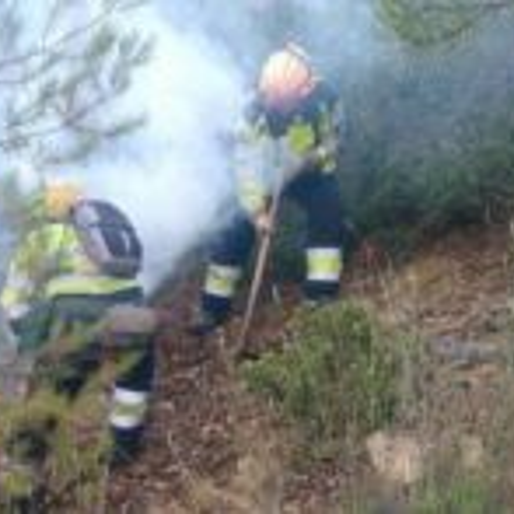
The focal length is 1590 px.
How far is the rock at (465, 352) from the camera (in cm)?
714.8
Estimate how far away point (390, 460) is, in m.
5.664
